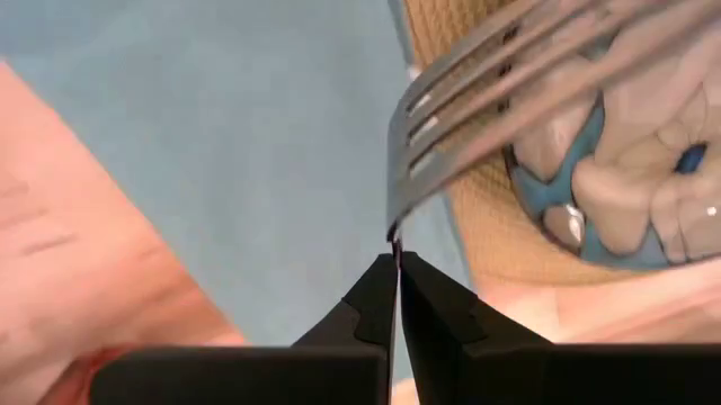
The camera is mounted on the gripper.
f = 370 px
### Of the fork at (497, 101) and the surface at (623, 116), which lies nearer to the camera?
fork at (497, 101)

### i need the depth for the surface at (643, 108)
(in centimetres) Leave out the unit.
15.6

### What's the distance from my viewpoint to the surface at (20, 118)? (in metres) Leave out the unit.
0.129

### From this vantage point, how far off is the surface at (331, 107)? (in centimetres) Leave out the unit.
13.2

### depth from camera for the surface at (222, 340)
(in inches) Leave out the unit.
7.6

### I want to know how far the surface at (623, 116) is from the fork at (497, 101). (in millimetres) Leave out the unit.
68

